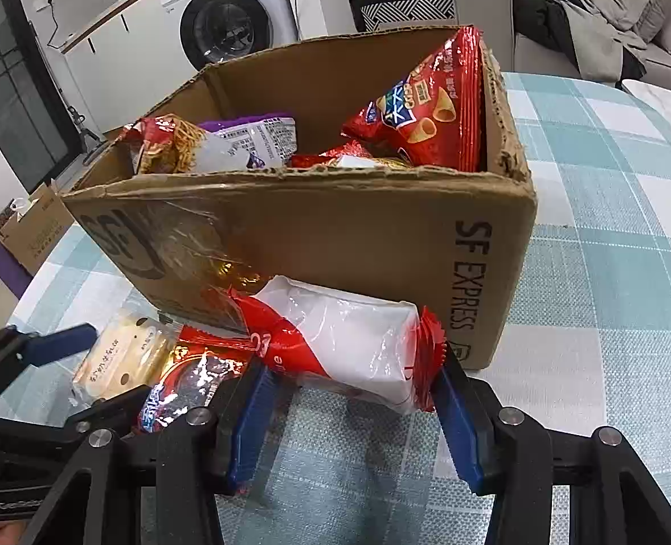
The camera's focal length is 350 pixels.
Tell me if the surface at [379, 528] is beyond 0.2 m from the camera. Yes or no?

no

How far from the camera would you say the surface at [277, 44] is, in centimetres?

145.8 cm

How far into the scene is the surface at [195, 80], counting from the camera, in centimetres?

23.4 cm

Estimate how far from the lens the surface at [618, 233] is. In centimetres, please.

18.9 cm

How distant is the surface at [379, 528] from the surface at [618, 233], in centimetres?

24.2 cm

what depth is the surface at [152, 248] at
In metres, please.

0.149 m

